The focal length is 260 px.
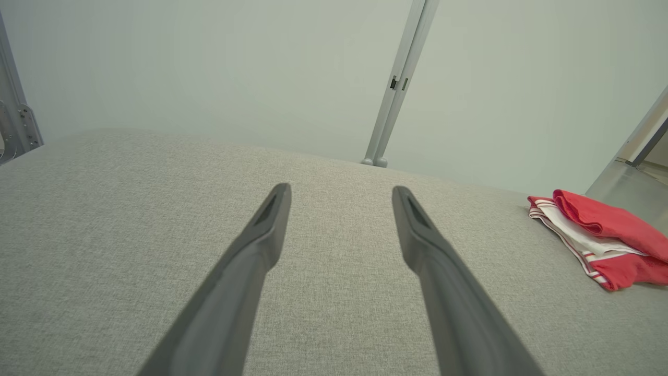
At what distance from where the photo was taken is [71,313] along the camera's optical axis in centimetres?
17.0

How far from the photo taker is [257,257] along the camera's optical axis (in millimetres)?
72

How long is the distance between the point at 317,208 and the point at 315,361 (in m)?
0.17

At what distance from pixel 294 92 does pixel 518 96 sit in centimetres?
68.1

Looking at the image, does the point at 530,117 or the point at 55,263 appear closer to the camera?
the point at 55,263

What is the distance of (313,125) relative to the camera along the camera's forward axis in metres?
0.73

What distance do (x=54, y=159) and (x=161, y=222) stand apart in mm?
203

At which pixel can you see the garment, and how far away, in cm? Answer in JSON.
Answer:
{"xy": [608, 222], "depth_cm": 37.0}

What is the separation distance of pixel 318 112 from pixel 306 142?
97 millimetres

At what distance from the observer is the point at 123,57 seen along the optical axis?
0.59 m

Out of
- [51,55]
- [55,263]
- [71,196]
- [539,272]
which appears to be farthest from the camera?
[51,55]

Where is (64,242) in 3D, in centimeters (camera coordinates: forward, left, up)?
(21.2, 23.5, -5.5)

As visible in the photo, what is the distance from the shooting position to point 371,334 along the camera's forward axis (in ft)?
0.68

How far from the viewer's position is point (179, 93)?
2.123 feet

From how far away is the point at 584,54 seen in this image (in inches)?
28.77

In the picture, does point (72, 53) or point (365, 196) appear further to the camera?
point (72, 53)

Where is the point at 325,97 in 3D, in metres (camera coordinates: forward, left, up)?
(0.697, 0.021, 0.224)

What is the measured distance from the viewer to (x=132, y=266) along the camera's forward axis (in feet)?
0.68
